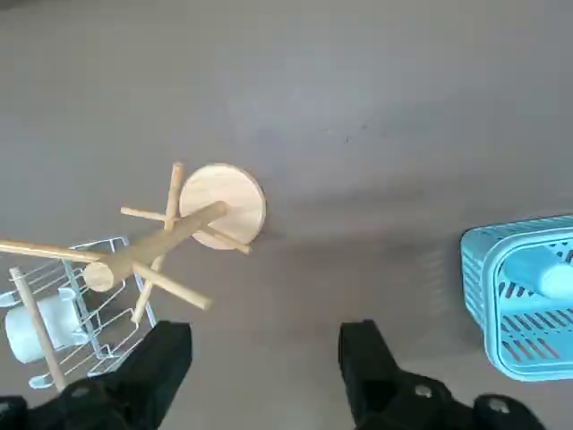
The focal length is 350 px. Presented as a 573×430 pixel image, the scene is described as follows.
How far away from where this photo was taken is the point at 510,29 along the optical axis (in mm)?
508

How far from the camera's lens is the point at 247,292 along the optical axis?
2.069ft

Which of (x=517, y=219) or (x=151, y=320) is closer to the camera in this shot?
(x=517, y=219)

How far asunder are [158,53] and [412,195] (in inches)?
18.71

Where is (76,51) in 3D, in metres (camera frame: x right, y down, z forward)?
(-0.352, -0.277, 0.568)

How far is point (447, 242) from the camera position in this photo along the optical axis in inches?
22.86

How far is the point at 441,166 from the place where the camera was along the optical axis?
1.825ft

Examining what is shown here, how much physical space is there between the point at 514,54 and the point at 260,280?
540 mm

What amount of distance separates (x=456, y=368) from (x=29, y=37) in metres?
0.93

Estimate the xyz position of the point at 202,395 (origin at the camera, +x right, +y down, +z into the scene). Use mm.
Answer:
(-172, 352, 685)

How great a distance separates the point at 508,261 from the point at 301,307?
361mm

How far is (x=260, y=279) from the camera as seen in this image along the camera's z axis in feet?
2.05

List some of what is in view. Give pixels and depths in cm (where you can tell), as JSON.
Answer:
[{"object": "rack", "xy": [224, 201], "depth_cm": 58.6}, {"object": "basket", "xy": [502, 313]}]

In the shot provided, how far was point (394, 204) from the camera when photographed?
576 mm

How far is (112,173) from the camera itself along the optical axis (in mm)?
606

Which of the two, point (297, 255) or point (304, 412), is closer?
point (297, 255)

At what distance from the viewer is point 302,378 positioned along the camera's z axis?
0.66 meters

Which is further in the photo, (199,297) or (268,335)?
(268,335)
